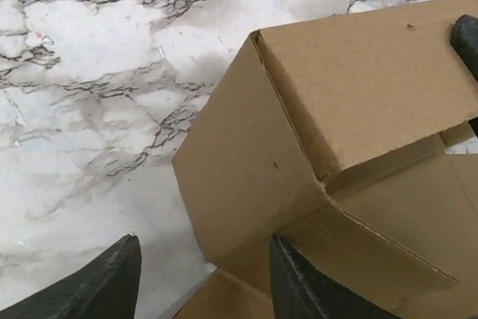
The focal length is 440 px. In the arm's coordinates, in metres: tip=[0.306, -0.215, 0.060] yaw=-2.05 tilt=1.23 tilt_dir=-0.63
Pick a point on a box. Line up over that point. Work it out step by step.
Box: pixel (311, 160)
Where the gripper would land: (165, 265)
Error right in the picture: about 0.015 m
Error up in the picture: about 0.017 m
Picture right, in the arm's axes = (cos(yaw), sin(yaw)) = (cos(-2.05), sin(-2.05)) = (-0.461, -0.887)
Picture up, in the arm's axes = (-sin(yaw), cos(yaw)) = (0.887, -0.461)
Move = error right * picture right + error up * picture up = 0.015 * (-0.461, -0.887) + 0.017 * (0.887, -0.461) = (0.008, -0.021) m
Goal = tip + move = (0.306, -0.215) + (0.008, -0.021) = (0.314, -0.236) m
Length of the move = sqrt(0.008^2 + (-0.021)^2) = 0.022 m
Lined up before the move (within 0.02 m)? 0.022 >= 0.02, so no
